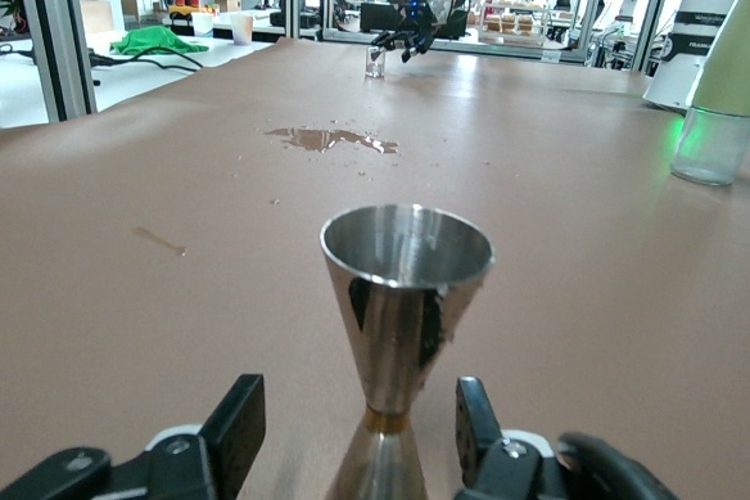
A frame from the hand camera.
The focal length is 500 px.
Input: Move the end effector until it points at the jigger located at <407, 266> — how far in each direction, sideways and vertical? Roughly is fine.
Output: About 15 millimeters to the right and 52 millimeters up.
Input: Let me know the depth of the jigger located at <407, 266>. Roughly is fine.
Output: I'd estimate 143 millimeters.
